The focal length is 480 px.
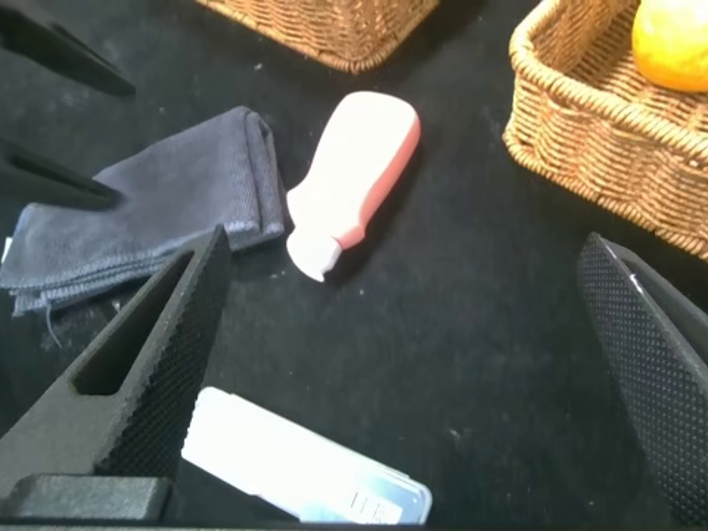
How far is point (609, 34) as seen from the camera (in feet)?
0.954

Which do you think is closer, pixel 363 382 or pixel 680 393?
pixel 680 393

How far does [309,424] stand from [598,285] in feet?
0.559

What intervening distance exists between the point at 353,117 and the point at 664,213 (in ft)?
0.569

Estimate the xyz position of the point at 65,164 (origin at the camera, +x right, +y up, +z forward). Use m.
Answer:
(-0.217, 0.076, 0.365)

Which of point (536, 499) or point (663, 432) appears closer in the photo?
point (663, 432)

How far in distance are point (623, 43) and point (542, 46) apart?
8.9cm

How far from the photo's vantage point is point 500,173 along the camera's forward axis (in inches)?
10.84

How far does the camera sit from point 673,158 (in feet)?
0.647

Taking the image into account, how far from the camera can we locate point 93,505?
64 millimetres

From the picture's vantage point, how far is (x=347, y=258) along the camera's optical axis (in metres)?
0.275

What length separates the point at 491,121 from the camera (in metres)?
0.292

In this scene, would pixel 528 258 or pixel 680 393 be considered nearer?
pixel 680 393

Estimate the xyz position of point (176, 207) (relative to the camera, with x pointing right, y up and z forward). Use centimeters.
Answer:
(-10.4, 3.4, 28.6)

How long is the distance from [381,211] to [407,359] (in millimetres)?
90

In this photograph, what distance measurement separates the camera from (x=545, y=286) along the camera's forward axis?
24.1cm

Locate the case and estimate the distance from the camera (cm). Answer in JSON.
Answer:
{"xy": [298, 472], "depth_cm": 22.5}

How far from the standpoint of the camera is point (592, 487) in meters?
0.198
